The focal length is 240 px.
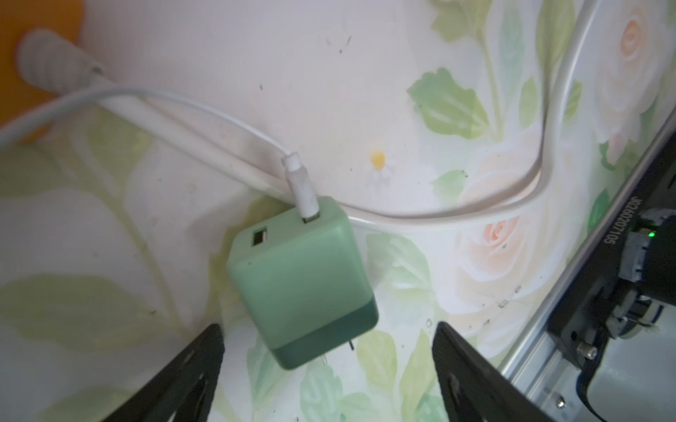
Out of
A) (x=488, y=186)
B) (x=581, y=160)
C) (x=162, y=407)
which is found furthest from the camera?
(x=581, y=160)

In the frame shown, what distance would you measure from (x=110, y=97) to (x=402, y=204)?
11.6cm

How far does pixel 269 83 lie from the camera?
0.09 m

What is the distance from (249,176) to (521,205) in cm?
15.5

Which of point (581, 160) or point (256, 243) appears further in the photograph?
point (581, 160)

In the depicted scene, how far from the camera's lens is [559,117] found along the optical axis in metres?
0.14

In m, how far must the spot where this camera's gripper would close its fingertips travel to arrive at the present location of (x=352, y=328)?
0.01

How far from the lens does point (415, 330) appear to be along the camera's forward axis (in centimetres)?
13.5

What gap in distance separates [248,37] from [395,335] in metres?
0.15

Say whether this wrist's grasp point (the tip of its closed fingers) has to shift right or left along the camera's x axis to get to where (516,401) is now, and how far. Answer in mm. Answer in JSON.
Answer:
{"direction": "right", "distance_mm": 47}

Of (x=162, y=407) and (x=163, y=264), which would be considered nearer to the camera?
(x=162, y=407)

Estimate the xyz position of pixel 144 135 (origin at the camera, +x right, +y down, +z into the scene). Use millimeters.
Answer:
(-62, -21, 78)

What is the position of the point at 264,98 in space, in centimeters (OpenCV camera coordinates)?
(-2.5, -3.7, 8.9)

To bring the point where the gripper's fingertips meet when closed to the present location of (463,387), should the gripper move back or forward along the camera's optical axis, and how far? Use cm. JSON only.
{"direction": "back", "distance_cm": 1.7}

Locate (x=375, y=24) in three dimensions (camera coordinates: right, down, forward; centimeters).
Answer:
(1.9, -7.0, 9.8)

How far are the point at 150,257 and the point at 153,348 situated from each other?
1.34 inches

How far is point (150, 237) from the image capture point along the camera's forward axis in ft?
0.28

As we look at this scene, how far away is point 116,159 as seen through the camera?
77 mm

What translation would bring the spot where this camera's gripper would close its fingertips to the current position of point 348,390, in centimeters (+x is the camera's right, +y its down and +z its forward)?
(1.0, 4.2, 3.0)

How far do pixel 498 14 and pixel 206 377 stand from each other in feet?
0.65

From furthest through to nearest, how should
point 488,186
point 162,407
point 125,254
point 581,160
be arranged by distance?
1. point 581,160
2. point 488,186
3. point 125,254
4. point 162,407

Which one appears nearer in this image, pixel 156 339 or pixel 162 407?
pixel 162 407

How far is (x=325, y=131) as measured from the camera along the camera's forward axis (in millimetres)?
98

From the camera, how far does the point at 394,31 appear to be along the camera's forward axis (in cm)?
10.1

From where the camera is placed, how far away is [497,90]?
0.12 meters

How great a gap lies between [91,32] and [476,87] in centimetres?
15.3

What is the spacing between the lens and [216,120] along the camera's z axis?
0.09m
